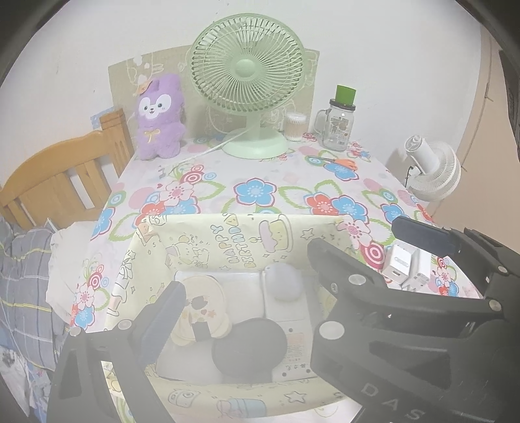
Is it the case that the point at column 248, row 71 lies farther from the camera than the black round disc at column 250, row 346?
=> Yes
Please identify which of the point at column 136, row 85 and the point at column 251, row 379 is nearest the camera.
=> The point at column 251, row 379
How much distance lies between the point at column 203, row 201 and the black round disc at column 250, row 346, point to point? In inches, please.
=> 9.8 inches
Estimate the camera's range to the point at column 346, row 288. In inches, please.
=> 2.7 inches
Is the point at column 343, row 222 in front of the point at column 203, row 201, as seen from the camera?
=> Yes
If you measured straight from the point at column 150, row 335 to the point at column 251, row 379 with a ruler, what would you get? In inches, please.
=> 4.7 inches
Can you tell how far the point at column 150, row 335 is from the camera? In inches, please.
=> 2.8 inches
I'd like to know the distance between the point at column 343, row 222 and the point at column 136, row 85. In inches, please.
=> 23.3 inches
